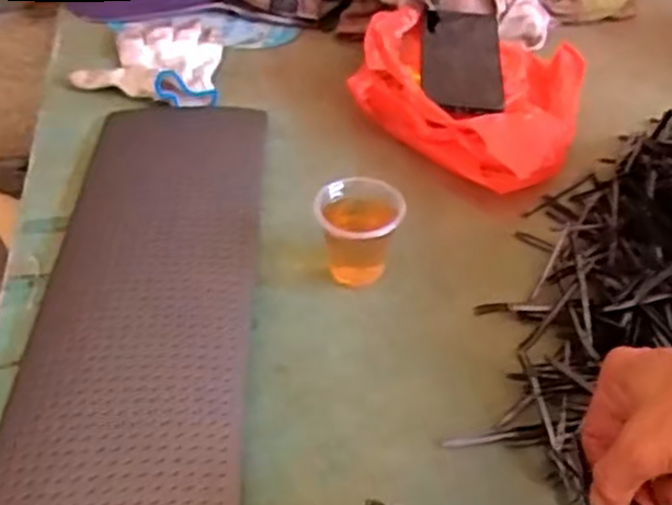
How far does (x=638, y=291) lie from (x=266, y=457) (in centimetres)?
26.8

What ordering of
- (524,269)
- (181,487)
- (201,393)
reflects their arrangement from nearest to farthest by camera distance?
(181,487) → (201,393) → (524,269)

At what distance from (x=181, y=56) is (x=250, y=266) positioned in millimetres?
311

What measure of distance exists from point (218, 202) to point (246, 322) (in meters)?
0.128

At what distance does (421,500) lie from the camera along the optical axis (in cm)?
44.2

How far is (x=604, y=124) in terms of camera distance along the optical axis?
2.366ft

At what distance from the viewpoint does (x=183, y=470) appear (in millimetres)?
426

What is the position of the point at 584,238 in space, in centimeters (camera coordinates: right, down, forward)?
(20.1, -1.1, 59.8)

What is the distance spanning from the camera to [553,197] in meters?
0.627

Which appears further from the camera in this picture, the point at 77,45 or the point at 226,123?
the point at 77,45

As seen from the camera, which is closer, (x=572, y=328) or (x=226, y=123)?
(x=572, y=328)

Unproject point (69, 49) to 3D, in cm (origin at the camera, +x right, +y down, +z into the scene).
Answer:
(-27.1, -20.7, 80.0)

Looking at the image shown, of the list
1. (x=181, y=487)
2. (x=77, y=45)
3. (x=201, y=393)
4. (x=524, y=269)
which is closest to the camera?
(x=181, y=487)

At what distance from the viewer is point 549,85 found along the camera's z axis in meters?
0.704

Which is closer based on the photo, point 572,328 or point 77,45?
point 572,328

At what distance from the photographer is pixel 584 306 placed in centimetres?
51.6

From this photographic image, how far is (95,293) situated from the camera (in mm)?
538

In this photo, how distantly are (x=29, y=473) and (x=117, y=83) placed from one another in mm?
423

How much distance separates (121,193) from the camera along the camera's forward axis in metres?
0.619

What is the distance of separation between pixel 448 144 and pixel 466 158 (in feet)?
0.069

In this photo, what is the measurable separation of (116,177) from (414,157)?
0.256 m

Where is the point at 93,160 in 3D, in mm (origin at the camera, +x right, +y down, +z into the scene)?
(-207, -78, 669)

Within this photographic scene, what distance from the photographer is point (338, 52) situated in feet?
2.708
